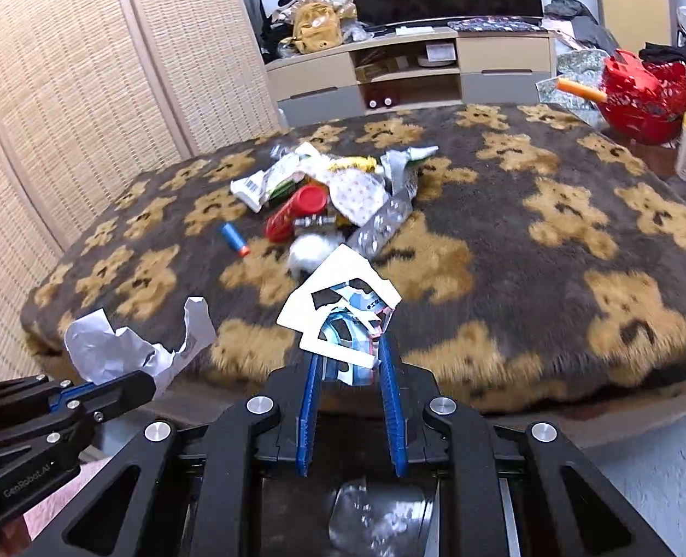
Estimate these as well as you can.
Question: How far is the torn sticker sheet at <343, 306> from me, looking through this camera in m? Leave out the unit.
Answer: 0.130

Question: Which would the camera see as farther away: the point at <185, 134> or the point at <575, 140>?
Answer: point at <185, 134>

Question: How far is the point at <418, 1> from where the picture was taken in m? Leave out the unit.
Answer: 1.315

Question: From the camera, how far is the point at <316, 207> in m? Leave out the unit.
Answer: 0.301

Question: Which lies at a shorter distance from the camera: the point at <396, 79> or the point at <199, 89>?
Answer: point at <199, 89>

